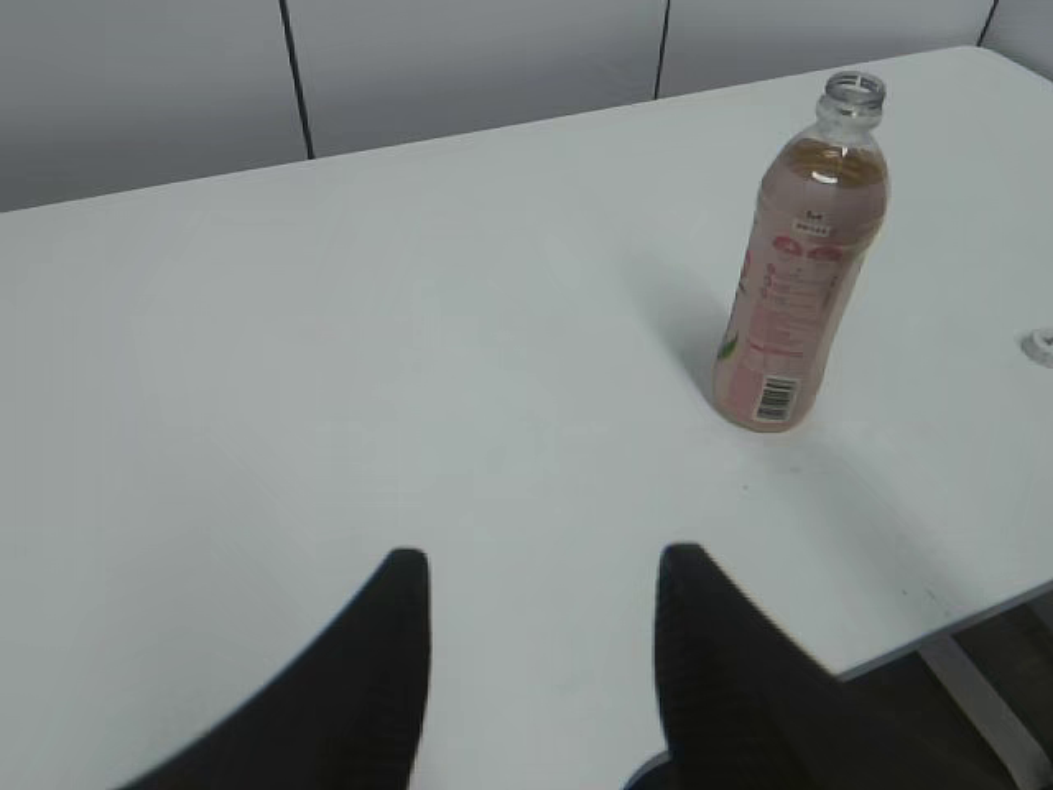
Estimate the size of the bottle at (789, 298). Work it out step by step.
Actual span ≈ 19.8 cm
Endpoints: (746, 427), (864, 74)
Apparent span = √((864 - 746)² + (427 - 74)²) = 372 px
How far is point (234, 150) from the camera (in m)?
0.738
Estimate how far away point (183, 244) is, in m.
0.599
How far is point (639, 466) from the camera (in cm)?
45.7
